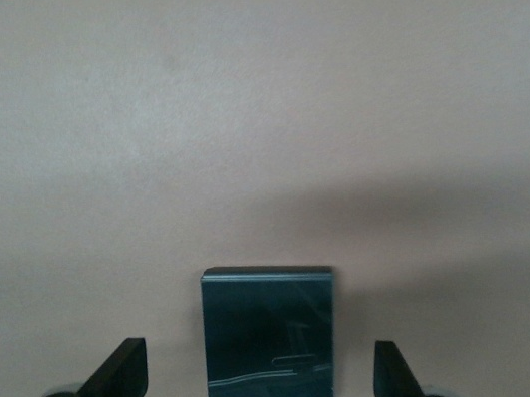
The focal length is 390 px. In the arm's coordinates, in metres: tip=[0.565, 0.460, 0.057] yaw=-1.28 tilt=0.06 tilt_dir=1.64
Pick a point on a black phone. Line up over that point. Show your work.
Black phone: at (269, 339)
Spot straight below the gripper: (272, 313)
Offset right in the image ≈ -0.002 m
Offset up in the image ≈ -0.014 m
Image right, in the arm's axes = (cos(yaw), sin(yaw)) = (cos(-1.28), sin(-1.28)) = (0.287, -0.958)
Image up, in the arm's axes = (-sin(yaw), cos(yaw)) = (0.958, 0.287)
Move = offset right × image right + offset up × image up = -0.002 × (0.287, -0.958) + (-0.014) × (0.958, 0.287) = (-0.014, -0.002) m
Goal = tip + move = (0.565, 0.460) + (-0.014, -0.002) = (0.551, 0.458) m
Distance to move = √((-0.014)² + (-0.002)²) = 0.014 m
Lined up before moving (within 0.02 m)? 0.014 < 0.02, so yes
